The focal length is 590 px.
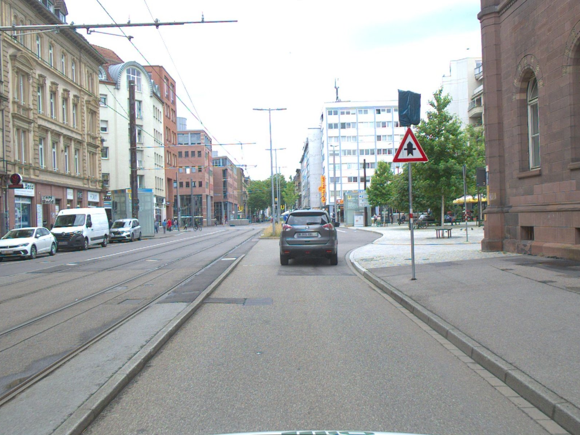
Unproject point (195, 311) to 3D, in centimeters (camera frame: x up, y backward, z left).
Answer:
(-145, -943, 152)

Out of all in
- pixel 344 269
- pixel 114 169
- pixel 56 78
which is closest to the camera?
pixel 344 269

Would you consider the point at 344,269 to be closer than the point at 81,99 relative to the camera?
Yes

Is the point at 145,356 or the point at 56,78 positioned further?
the point at 56,78

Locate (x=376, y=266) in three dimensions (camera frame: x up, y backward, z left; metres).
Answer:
(-1.31, -16.48, -2.43)

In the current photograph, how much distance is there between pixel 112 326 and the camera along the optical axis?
326 inches

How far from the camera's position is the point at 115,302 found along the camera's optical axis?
34.9ft

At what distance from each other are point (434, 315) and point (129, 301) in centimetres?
554

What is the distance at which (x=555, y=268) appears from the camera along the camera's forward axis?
477 inches

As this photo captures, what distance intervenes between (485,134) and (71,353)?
50.4 ft

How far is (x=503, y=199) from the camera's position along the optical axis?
18.2 meters

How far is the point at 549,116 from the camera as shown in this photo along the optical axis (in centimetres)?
1510

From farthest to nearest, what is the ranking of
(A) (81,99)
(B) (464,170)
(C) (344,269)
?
1. (A) (81,99)
2. (B) (464,170)
3. (C) (344,269)

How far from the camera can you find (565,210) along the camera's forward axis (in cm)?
1419

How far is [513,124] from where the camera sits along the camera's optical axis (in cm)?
1747

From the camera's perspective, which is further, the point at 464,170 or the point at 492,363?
the point at 464,170

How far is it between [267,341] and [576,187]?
9.93 metres

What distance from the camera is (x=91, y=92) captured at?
2046 inches

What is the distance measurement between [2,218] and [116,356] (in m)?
32.1

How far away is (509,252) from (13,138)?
100ft

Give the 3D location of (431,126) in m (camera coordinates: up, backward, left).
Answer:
(4.69, -31.69, -7.66)

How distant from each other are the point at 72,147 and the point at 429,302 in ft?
139

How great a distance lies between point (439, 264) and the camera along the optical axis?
49.7ft
